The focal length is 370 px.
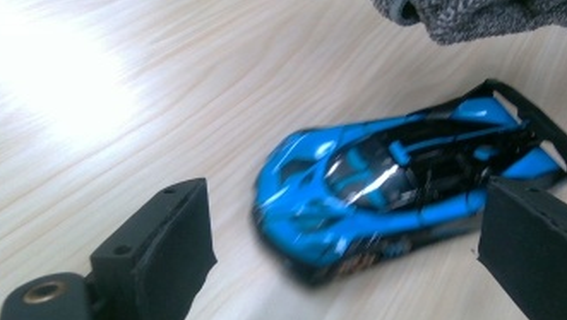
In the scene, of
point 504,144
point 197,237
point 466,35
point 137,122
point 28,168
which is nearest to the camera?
point 197,237

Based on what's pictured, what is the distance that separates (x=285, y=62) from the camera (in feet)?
0.82

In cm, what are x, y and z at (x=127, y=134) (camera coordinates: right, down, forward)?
(-8.2, -1.3, 20.4)

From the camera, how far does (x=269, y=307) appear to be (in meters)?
0.15

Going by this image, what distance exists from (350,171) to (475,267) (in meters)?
0.07

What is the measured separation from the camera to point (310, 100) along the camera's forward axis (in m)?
0.23

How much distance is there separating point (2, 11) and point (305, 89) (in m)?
0.21

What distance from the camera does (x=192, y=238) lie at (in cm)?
8.1

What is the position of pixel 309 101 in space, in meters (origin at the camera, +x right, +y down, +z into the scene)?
(0.016, -0.035, 0.228)

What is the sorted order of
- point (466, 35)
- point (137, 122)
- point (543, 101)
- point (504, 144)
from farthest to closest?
point (543, 101) → point (137, 122) → point (504, 144) → point (466, 35)

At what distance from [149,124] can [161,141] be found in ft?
0.05

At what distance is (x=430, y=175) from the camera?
0.15 meters

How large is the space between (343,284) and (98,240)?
107 millimetres

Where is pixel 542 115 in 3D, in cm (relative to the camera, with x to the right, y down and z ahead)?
(12.8, -2.2, 17.5)

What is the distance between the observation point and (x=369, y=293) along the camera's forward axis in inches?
5.99

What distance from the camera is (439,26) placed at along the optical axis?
0.447 ft

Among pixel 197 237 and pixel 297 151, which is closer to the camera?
pixel 197 237

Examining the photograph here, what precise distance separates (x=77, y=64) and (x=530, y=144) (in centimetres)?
25.8

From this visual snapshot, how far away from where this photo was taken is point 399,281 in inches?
6.13

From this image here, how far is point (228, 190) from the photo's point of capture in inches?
7.23

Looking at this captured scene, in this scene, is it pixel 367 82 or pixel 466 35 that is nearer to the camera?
pixel 466 35

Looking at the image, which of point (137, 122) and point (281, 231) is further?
point (137, 122)

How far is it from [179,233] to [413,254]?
12.4 centimetres
